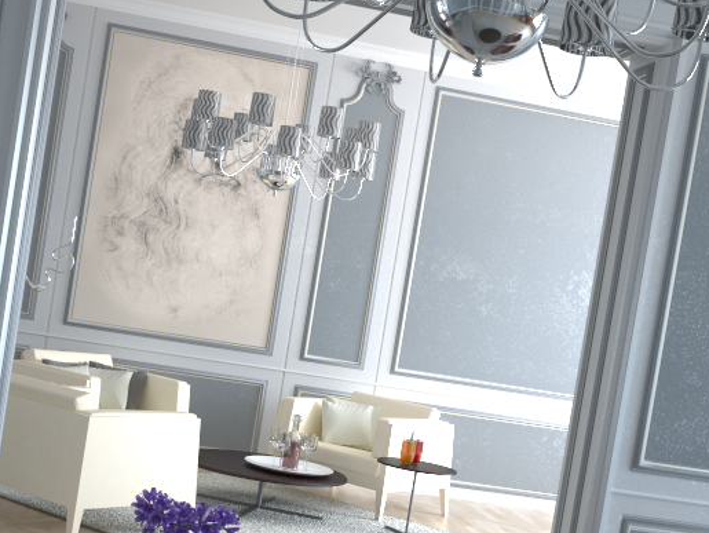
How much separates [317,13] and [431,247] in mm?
5535

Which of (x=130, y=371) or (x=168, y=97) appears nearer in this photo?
(x=130, y=371)

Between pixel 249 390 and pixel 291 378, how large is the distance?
27 centimetres

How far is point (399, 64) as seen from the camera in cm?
776

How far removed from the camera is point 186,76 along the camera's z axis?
7.55m

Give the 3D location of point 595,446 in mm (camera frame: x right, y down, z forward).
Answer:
(833, 623, 4189)

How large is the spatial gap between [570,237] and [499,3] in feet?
19.1

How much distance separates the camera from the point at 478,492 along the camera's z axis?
25.7 feet

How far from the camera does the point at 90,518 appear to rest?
543 cm

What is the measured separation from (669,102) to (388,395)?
3899mm

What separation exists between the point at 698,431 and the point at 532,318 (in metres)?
3.69

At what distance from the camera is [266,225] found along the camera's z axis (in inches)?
300

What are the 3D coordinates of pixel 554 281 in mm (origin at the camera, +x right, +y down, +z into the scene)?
(1294, 101, 7925)

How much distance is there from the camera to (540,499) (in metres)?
7.91

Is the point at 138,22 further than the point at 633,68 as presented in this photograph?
Yes

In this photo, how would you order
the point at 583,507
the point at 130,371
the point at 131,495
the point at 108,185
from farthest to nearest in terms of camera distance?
the point at 108,185
the point at 130,371
the point at 131,495
the point at 583,507

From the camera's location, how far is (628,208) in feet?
14.0

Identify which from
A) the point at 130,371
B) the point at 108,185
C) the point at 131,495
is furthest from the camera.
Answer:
the point at 108,185

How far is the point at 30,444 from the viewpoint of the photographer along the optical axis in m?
5.03

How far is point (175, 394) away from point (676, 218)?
352 centimetres

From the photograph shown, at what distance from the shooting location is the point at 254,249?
7.61 meters

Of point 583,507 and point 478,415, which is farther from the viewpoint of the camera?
point 478,415

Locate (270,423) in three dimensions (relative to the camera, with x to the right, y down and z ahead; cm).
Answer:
(-53, 99, 763)
